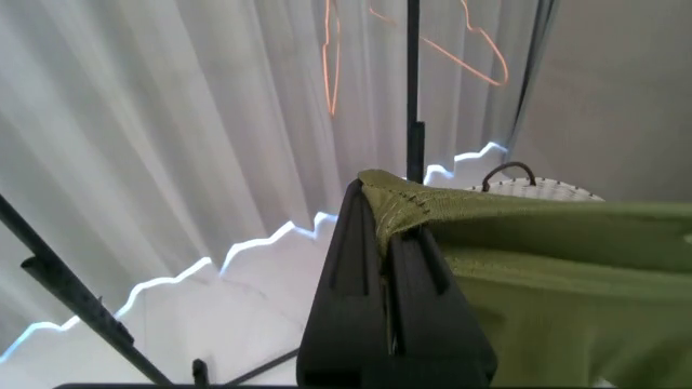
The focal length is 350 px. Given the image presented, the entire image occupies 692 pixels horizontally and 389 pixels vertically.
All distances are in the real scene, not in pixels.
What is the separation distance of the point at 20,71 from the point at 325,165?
97.9 centimetres

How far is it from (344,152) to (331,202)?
0.242m

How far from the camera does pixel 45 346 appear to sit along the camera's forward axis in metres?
1.260

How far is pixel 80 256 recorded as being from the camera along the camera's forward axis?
1.218 metres

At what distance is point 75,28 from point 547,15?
5.348 feet

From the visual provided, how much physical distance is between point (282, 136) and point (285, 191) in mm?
264

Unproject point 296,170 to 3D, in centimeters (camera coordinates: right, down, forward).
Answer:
(-19.4, -10.4, 140.8)

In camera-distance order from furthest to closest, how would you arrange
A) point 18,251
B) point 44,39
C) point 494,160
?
point 494,160 > point 18,251 > point 44,39

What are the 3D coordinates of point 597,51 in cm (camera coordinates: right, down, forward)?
(91.0, -52.4, 125.3)

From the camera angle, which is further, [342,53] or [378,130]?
[378,130]

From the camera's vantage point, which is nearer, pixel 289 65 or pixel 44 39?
pixel 44 39

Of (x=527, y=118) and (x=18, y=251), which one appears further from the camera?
(x=527, y=118)

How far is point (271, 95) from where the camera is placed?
3.989 feet

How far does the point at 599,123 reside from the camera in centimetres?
131.9

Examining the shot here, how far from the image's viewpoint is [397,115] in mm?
1519

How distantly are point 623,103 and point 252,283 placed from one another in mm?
1525

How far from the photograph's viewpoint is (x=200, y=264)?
1.472 meters

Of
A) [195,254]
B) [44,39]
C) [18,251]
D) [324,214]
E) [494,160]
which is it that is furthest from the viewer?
[494,160]

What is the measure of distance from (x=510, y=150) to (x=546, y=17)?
58.5 cm

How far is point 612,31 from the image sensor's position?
1197 millimetres

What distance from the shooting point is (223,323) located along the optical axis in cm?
126.8

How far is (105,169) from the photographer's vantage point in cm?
112.3

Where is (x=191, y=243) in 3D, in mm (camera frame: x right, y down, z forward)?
(-621, 193, 1413)
